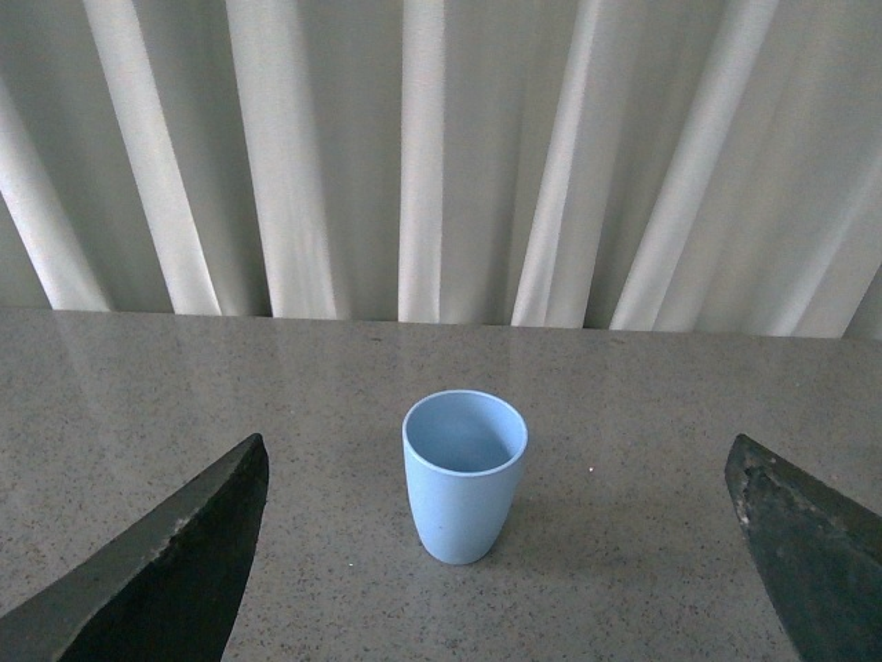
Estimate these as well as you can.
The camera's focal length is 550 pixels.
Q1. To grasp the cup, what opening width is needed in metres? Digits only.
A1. 0.070

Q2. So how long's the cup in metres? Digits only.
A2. 0.118

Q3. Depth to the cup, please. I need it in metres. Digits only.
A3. 0.395

